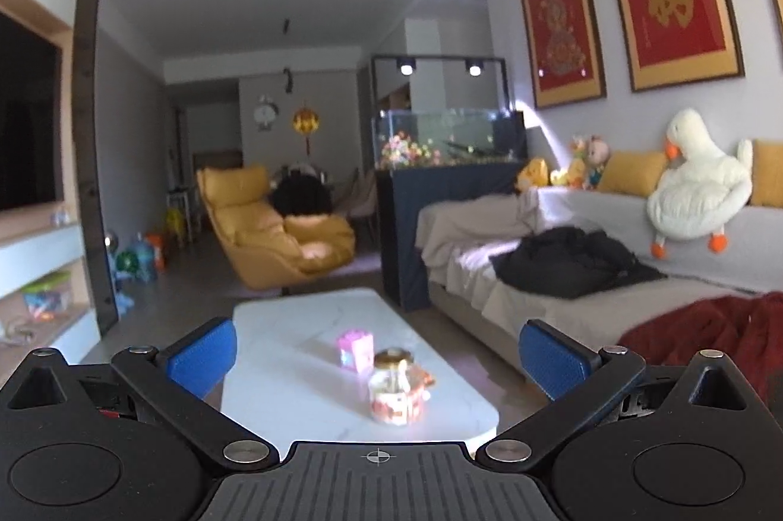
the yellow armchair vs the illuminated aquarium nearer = yellow armchair
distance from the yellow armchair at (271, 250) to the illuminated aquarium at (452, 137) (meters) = 1.4
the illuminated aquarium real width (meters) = 0.4
